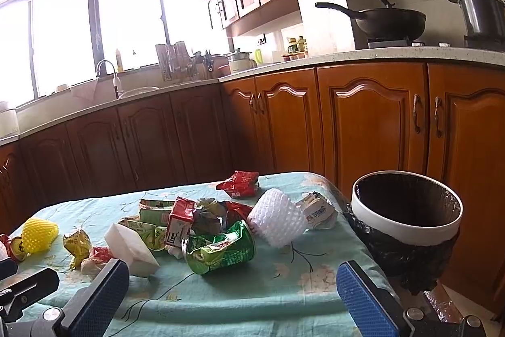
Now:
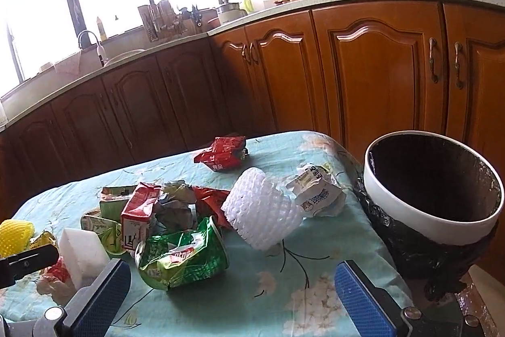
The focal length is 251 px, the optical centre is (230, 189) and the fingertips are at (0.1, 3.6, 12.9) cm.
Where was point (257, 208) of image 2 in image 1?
[277, 214]
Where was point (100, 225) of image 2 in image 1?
[137, 229]
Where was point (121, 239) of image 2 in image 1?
[163, 237]
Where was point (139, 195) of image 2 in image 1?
[180, 204]
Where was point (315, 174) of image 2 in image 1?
[316, 197]
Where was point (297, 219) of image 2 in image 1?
[304, 225]
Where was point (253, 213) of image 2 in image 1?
[274, 217]
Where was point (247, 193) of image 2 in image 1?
[270, 204]
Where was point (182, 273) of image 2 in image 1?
[221, 257]
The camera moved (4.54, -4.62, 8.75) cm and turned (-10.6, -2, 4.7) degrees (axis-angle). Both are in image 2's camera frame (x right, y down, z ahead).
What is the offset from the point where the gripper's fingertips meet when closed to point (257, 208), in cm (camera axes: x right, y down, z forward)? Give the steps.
Match in image 1: (277, 214)
Lens distortion: small
Without the rotation = (277, 214) rotated by (10.6, 2, -4.7) degrees = (286, 163)
Parallax in y = 163 - 208 = -45 px
Pixels from centre = 163 - 189 = -26 px
Depth = (focal length * move down - pixels from centre * move ahead) / parallax = (251 * (-4.62) - (-26) * 8.75) / (-45) = (-1159.62 - (-227.5)) / (-45) = -932.12 / (-45) = 20.7 cm
Right of the camera = (x - centre x) * depth / focal length = (257 - 230) * 20.7 / 251 = 2.2 cm
Down from the camera = (y - centre y) * depth / focal length = (208 - 189) * 20.7 / 251 = 1.6 cm
From the fingertips = (right, down, depth) - fingertips = (2.2, 1.6, 20.7) - (0.1, 3.6, 12.9) = (2.1, -2.0, 7.8) cm
If I closed now, would that point be between the fingertips? no
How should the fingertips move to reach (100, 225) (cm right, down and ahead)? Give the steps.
Match in image 1: (137, 229)
Lens distortion: too large to triangulate
Estimated depth: about 29.4 cm
Right of the camera: about -17.0 cm
Down from the camera: about 4.8 cm
From the fingertips = (right, down, depth) - fingertips = (-17.0, 4.8, 29.4) - (0.1, 3.6, 12.9) = (-17.1, 1.2, 16.5) cm
If I closed now, would that point be between the fingertips? no
